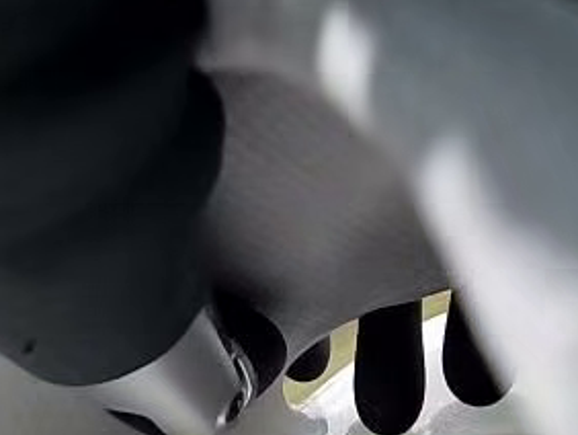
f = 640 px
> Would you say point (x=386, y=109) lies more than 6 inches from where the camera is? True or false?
False.
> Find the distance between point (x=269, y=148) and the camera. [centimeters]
8.4 centimeters.
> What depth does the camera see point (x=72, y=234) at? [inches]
2.6 inches.
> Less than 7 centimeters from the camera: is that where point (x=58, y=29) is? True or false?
True.
